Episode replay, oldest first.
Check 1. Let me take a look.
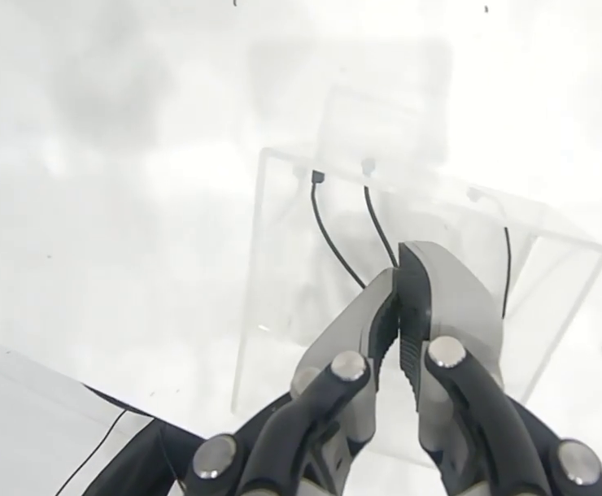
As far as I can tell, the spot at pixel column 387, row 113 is 12.3 cm from the camera.
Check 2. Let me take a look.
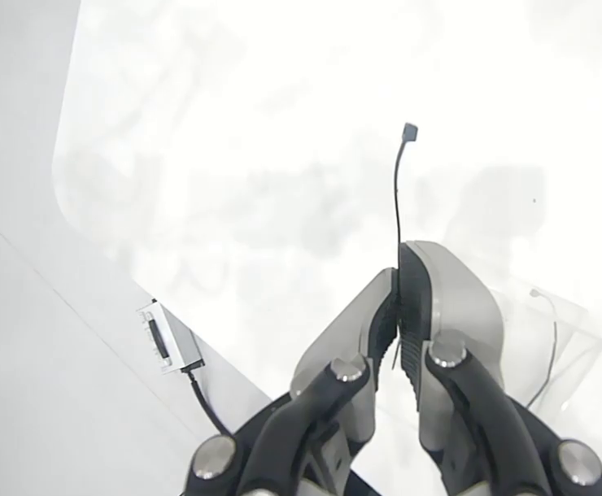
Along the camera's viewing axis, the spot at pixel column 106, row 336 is 168.1 cm out.
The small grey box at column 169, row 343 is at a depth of 137.1 cm.
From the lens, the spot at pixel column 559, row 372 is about 16.9 cm away.
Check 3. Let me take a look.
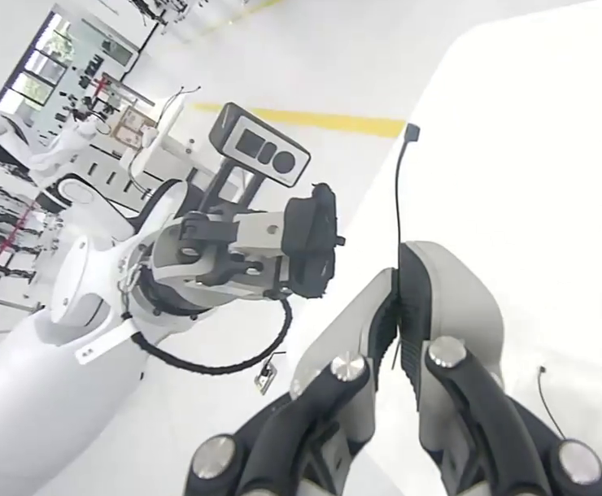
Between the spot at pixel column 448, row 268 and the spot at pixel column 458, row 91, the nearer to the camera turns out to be the spot at pixel column 448, row 268.
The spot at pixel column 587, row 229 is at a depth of 28.1 cm.
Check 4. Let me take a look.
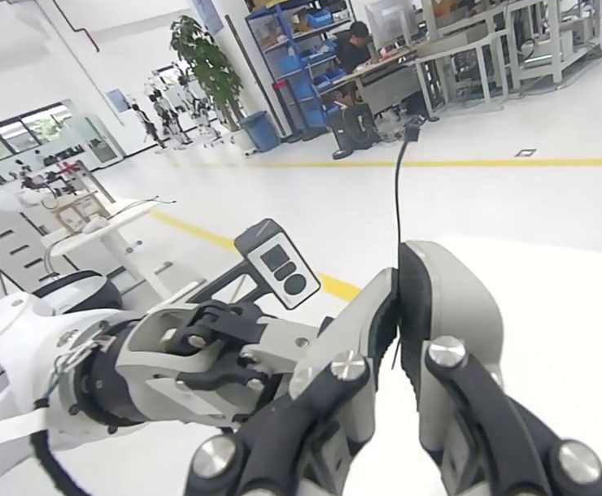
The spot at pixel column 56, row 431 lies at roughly 23.0 cm from the camera.
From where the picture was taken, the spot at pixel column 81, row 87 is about 695.9 cm away.
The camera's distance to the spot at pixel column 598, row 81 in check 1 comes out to 9.6 cm.
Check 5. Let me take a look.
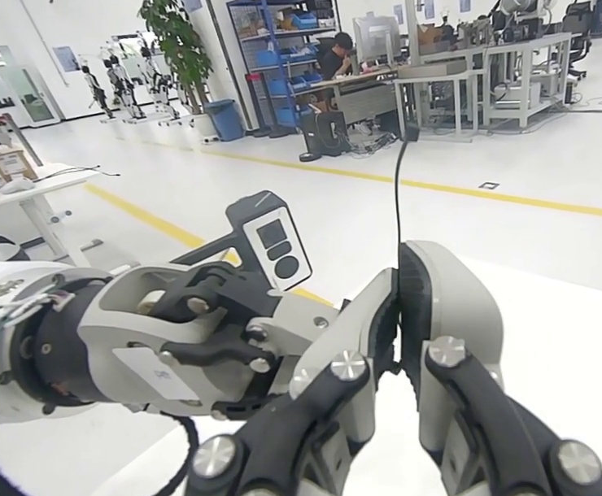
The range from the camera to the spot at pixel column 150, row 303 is 17.5 cm.
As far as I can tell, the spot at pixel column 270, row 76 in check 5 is 509.6 cm from the camera.
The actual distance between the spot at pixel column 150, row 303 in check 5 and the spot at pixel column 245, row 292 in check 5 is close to 4.4 cm.
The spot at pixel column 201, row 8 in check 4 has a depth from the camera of 525.6 cm.
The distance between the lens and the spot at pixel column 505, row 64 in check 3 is 45.2 cm.
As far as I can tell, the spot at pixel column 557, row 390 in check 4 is 31.2 cm from the camera.
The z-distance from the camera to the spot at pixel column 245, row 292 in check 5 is 15.8 cm.
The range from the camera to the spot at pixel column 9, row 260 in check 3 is 530.8 cm.
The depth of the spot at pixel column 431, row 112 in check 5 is 416.3 cm.
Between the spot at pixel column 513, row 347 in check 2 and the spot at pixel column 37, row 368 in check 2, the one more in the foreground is the spot at pixel column 513, row 347 in check 2.
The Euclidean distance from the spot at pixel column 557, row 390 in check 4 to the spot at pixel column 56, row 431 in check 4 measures 39.8 cm.
